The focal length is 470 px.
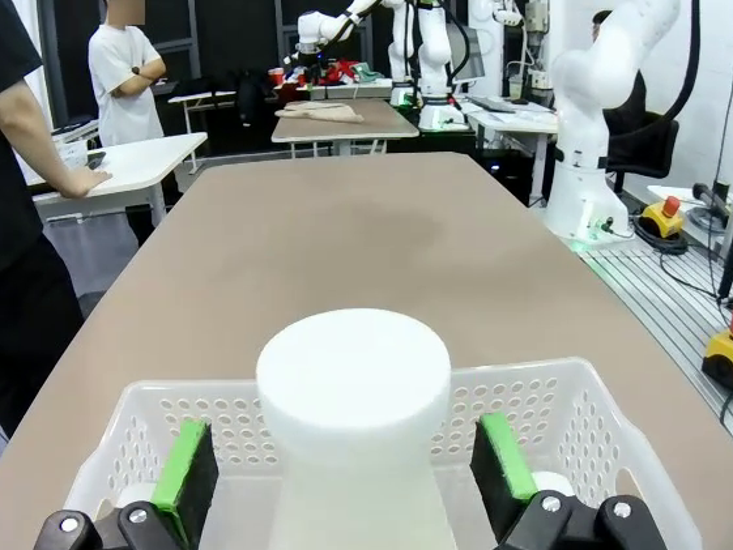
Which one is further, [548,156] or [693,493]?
[548,156]

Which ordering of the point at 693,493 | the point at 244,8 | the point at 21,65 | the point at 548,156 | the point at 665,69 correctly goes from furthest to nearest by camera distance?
the point at 244,8 > the point at 665,69 > the point at 548,156 > the point at 21,65 > the point at 693,493

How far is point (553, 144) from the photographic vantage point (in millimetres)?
2244

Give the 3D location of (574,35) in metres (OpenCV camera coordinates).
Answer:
(2.065, -2.375, 3.969)

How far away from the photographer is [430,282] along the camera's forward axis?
52.4 cm

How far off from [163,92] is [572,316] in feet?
16.00

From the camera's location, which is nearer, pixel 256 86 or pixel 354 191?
pixel 354 191

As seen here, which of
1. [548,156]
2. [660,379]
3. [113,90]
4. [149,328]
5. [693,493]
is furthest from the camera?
[548,156]

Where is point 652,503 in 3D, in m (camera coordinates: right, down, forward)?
(0.142, 0.110, 0.184)

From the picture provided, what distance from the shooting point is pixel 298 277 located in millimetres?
538

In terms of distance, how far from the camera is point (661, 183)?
313.7cm

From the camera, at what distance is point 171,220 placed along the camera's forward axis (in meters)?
0.73

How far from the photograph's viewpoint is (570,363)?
0.875 feet

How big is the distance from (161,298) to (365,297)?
23.1cm

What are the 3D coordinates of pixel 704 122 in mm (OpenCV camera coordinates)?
(2333, -1075, 2551)

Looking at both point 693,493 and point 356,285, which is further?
point 356,285

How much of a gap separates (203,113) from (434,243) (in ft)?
14.65

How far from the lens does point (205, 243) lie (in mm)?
636

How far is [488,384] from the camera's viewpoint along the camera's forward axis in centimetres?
26.9

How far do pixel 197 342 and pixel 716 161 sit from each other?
11.114 ft

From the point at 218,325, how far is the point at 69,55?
17.317 feet

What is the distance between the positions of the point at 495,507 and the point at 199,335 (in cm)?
38.0

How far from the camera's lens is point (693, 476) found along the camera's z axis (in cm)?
26.3
